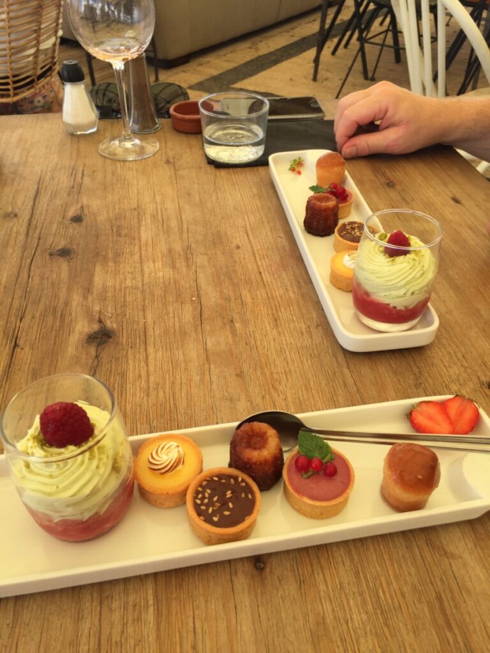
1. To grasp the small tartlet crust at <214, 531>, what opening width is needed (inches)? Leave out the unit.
1.7
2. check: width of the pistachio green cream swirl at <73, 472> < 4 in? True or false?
True.
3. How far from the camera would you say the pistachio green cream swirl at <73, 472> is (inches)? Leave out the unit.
17.2
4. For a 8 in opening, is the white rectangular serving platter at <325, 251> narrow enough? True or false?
True.
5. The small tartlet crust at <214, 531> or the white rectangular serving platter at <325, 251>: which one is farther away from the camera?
white rectangular serving platter
